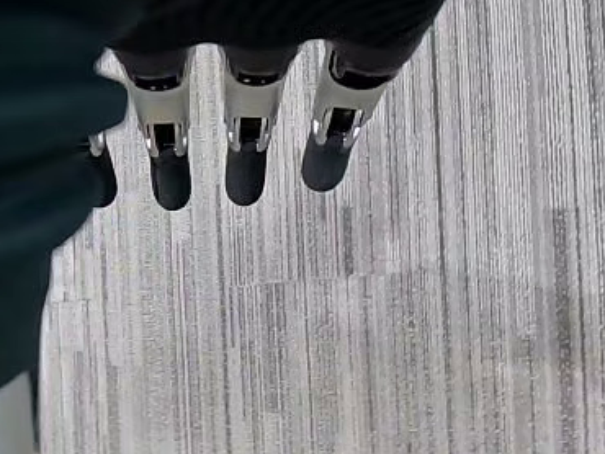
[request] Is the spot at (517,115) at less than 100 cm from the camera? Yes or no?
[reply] yes
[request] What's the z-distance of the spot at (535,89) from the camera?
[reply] 57.4 cm
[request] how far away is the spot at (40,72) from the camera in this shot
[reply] 5.0 cm
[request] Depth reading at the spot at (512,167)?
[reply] 57.5 cm
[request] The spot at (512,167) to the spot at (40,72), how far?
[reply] 57.6 cm
